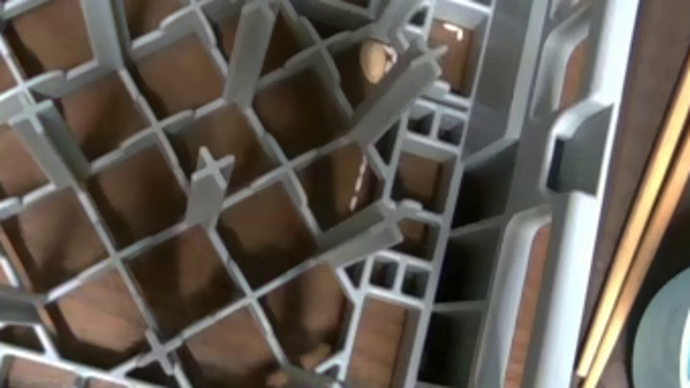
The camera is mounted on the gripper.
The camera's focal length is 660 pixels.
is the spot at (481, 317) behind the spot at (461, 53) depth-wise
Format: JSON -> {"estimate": false}
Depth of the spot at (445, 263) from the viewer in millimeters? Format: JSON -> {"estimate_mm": 284}
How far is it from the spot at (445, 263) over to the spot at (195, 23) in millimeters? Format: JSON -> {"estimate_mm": 146}
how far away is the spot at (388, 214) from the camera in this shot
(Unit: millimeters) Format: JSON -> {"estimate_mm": 210}
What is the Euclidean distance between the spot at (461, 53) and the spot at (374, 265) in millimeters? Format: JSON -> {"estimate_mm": 105}
